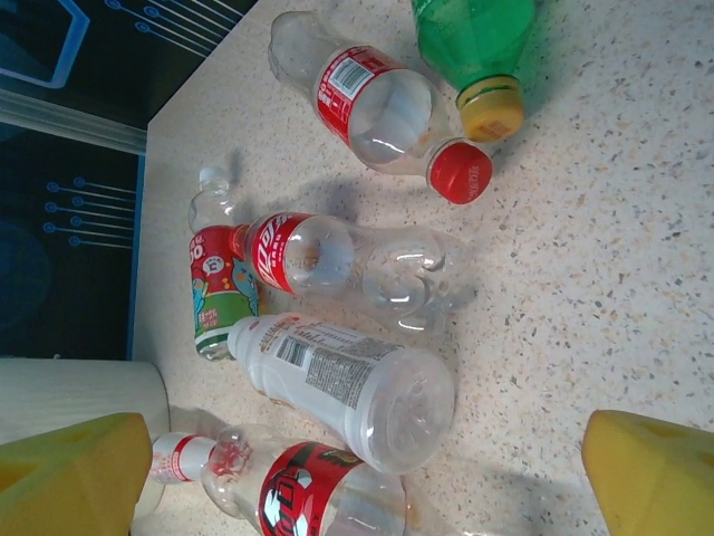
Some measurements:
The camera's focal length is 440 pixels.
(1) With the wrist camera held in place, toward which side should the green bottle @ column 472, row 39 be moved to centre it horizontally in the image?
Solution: left
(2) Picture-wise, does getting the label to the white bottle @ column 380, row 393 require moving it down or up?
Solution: down
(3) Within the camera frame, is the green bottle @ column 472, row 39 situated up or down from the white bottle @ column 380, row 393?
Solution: up
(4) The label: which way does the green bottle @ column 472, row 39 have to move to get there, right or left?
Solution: left
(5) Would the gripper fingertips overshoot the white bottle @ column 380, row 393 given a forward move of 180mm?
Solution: yes
